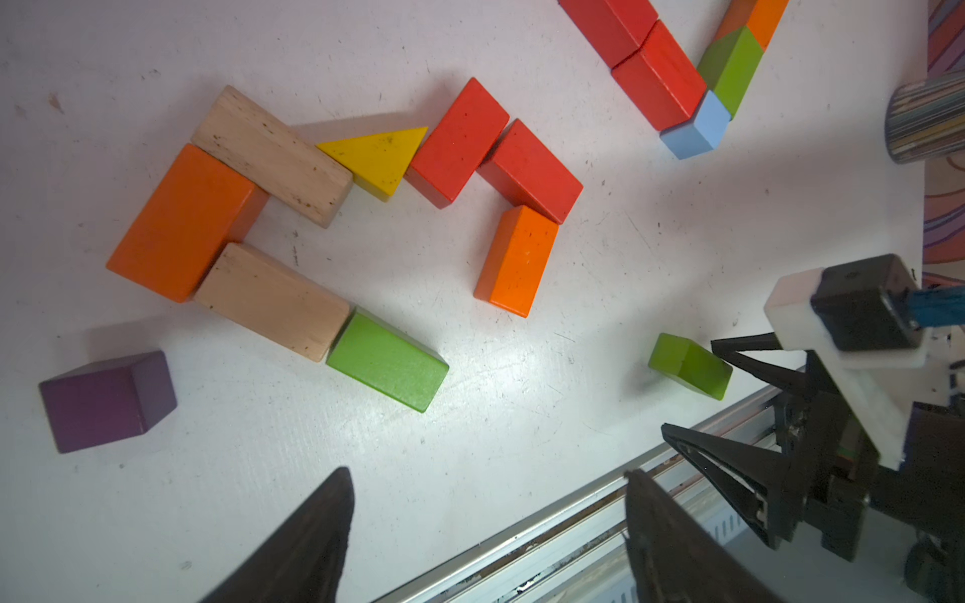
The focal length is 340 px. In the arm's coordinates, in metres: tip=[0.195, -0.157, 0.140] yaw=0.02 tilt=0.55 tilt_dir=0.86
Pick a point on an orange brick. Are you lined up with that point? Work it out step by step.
Orange brick: at (516, 261)
Going straight down, the gripper lands at: (415, 380)
Gap right in the picture ≈ 0.062 m
Gap up in the picture ≈ 0.063 m
Picture right, in the arm's axes = (cos(yaw), sin(yaw)) = (cos(0.02), sin(0.02)) = (1.000, 0.020)
Picture up, in the arm's axes = (-sin(yaw), cos(yaw)) = (-0.020, 1.000)
Move = gap right * picture right + gap up * picture up = 0.062 * (1.000, 0.020) + 0.063 * (-0.020, 1.000) = (0.061, 0.064) m
New position = tip + move = (0.195, -0.157) + (0.061, 0.064) = (0.256, -0.093) m
Distance to move = sqrt(0.061^2 + 0.064^2) = 0.088 m
Lined up (within 0.02 m)? 0.088 >= 0.02, so no
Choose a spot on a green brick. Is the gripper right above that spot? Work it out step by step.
Green brick: at (388, 359)
Going straight down, the gripper lands at: (415, 380)
Gap right in the picture ≈ -0.014 m
Gap up in the picture ≈ 0.013 m
Picture right, in the arm's axes = (cos(yaw), sin(yaw)) = (cos(0.02), sin(0.02)) = (1.000, 0.020)
Picture up, in the arm's axes = (-sin(yaw), cos(yaw)) = (-0.020, 1.000)
Move = gap right * picture right + gap up * picture up = -0.014 * (1.000, 0.020) + 0.013 * (-0.020, 1.000) = (-0.014, 0.013) m
New position = tip + move = (0.195, -0.157) + (-0.014, 0.013) = (0.181, -0.144) m
Distance to move = sqrt((-0.014)^2 + 0.013^2) = 0.019 m
Lined up (within 0.02 m)? 0.019 < 0.02, so yes
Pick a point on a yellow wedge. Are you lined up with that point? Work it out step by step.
Yellow wedge: at (379, 159)
Going straight down, the gripper lands at: (415, 380)
Gap right in the picture ≈ -0.017 m
Gap up in the picture ≈ 0.110 m
Picture right, in the arm's axes = (cos(yaw), sin(yaw)) = (cos(0.02), sin(0.02)) = (1.000, 0.020)
Picture up, in the arm's axes = (-sin(yaw), cos(yaw)) = (-0.020, 1.000)
Move = gap right * picture right + gap up * picture up = -0.017 * (1.000, 0.020) + 0.110 * (-0.020, 1.000) = (-0.019, 0.110) m
New position = tip + move = (0.195, -0.157) + (-0.019, 0.110) = (0.176, -0.047) m
Distance to move = sqrt((-0.019)^2 + 0.110^2) = 0.112 m
Lined up (within 0.02 m)? 0.112 >= 0.02, so no
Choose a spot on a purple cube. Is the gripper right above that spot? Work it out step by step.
Purple cube: at (104, 400)
Going straight down, the gripper lands at: (415, 380)
Gap right in the picture ≈ -0.129 m
Gap up in the picture ≈ 0.008 m, after correcting for the viewing angle (in raw pixels, the point is below the landing spot)
Picture right, in the arm's axes = (cos(yaw), sin(yaw)) = (cos(0.02), sin(0.02)) = (1.000, 0.020)
Picture up, in the arm's axes = (-sin(yaw), cos(yaw)) = (-0.020, 1.000)
Move = gap right * picture right + gap up * picture up = -0.129 * (1.000, 0.020) + 0.008 * (-0.020, 1.000) = (-0.129, 0.005) m
New position = tip + move = (0.195, -0.157) + (-0.129, 0.005) = (0.066, -0.152) m
Distance to move = sqrt((-0.129)^2 + 0.005^2) = 0.129 m
Lined up (within 0.02 m)? 0.129 >= 0.02, so no
